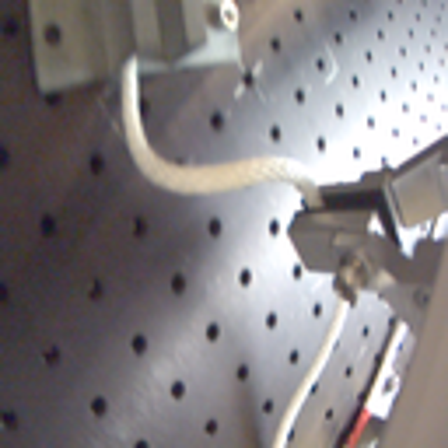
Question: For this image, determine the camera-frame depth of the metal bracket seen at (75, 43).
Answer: About 4.7 in.

